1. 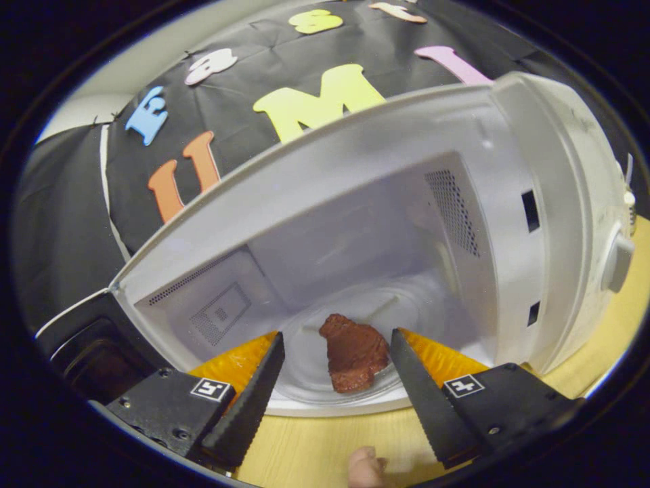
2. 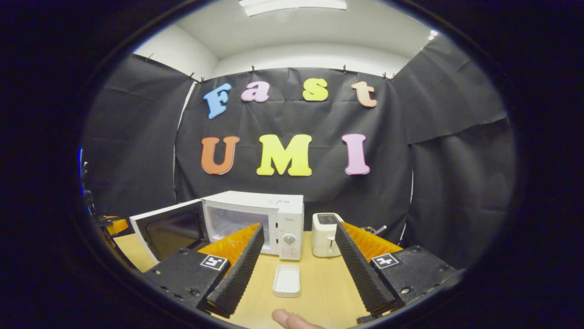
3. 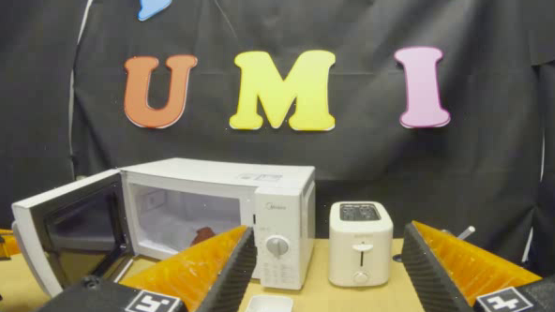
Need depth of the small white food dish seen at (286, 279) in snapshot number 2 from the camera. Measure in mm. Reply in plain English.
Looking through the camera, the small white food dish seen at (286, 279) in snapshot number 2 is about 316 mm away.
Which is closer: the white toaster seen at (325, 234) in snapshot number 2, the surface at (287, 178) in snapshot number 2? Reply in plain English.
Of the two, the white toaster seen at (325, 234) in snapshot number 2 and the surface at (287, 178) in snapshot number 2, the one nearest the camera is the white toaster seen at (325, 234) in snapshot number 2.
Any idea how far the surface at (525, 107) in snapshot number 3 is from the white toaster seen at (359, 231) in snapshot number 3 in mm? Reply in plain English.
Taking depth into account, the surface at (525, 107) in snapshot number 3 and the white toaster seen at (359, 231) in snapshot number 3 are 787 mm apart.
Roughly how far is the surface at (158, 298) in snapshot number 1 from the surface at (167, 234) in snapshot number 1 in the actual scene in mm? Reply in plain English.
From the surface at (158, 298) in snapshot number 1 to the surface at (167, 234) in snapshot number 1 it is 113 mm.
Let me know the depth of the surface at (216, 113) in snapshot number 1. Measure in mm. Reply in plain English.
From where the picture was taken, the surface at (216, 113) in snapshot number 1 is about 506 mm away.
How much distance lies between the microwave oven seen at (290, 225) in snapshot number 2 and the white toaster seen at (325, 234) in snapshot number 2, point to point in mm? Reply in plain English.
In the real scene, the microwave oven seen at (290, 225) in snapshot number 2 and the white toaster seen at (325, 234) in snapshot number 2 are separated by 144 mm, point to point.
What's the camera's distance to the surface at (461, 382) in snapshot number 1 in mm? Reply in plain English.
The image puts the surface at (461, 382) in snapshot number 1 at a depth of 60 mm.
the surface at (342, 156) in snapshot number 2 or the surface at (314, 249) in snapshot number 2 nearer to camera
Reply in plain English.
Between the surface at (314, 249) in snapshot number 2 and the surface at (342, 156) in snapshot number 2, the nearer to the camera turns out to be the surface at (314, 249) in snapshot number 2.
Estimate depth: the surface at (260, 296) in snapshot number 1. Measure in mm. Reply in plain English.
The estimated depth of the surface at (260, 296) in snapshot number 1 from the camera is 358 mm.
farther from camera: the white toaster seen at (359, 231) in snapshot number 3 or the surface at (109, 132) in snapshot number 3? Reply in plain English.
Out of the white toaster seen at (359, 231) in snapshot number 3 and the surface at (109, 132) in snapshot number 3, the one further from the camera is the surface at (109, 132) in snapshot number 3.
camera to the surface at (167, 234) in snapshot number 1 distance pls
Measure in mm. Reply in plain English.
The range from the camera to the surface at (167, 234) in snapshot number 1 is 101 mm.
